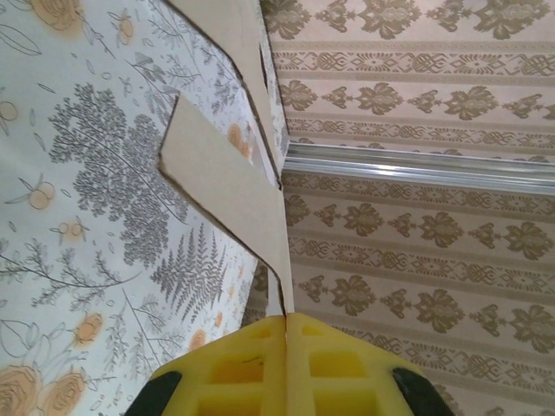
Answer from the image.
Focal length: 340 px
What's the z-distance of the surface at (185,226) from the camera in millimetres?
Roughly 315 mm.
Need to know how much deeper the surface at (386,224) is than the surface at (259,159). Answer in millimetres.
Roughly 111 mm.
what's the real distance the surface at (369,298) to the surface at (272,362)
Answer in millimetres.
Roughly 517 mm.
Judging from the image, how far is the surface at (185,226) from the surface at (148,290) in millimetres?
Roughly 68 mm.
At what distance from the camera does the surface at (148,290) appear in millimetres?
Roughly 272 mm.
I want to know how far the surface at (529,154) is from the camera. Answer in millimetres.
Roughly 565 mm.
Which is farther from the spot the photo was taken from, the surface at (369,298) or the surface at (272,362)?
The surface at (369,298).
